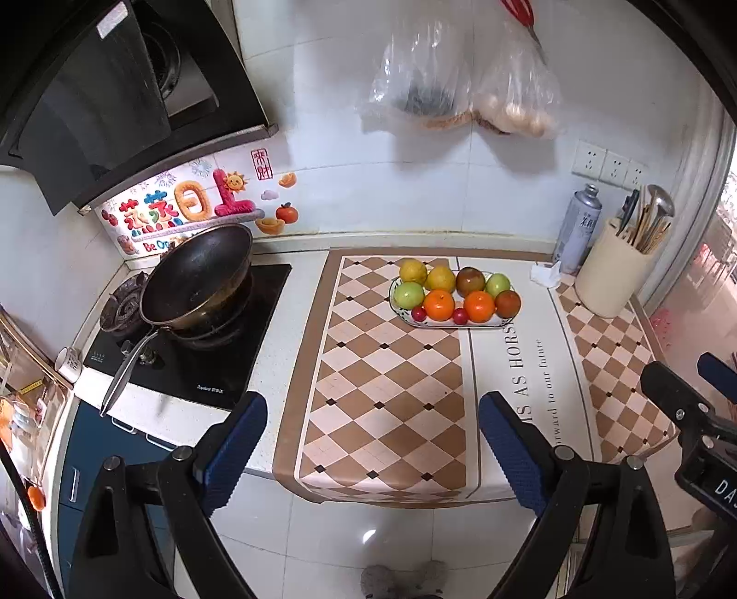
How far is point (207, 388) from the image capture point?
498mm

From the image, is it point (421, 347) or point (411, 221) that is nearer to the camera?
point (421, 347)

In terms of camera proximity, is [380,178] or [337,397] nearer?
[337,397]

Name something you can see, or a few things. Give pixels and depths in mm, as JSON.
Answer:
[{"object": "black wok", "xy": [198, 277], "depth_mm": 619}, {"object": "cream utensil holder", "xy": [613, 272], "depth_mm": 442}, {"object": "checkered mat", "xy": [383, 392], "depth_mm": 479}, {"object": "grey spray can", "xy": [578, 226], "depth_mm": 521}, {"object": "white patterned plate", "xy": [406, 319], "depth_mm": 540}]

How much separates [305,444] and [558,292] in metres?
0.651

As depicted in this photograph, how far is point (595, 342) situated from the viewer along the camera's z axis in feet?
1.596

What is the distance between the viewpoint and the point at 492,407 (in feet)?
0.335

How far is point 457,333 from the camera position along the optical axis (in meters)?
0.542

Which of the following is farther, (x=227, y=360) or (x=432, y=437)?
(x=227, y=360)

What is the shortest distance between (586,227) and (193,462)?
0.764 metres

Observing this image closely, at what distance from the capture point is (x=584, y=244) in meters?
0.546

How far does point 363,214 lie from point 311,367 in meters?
0.392

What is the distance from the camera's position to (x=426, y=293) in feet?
1.943

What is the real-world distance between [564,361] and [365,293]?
0.461m

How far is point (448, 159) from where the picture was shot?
1.758 feet

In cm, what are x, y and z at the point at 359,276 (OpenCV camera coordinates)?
(-2.8, -8.7, 67.0)

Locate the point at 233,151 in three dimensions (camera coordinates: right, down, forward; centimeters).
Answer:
(-33.0, -38.6, 53.6)

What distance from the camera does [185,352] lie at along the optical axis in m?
0.558
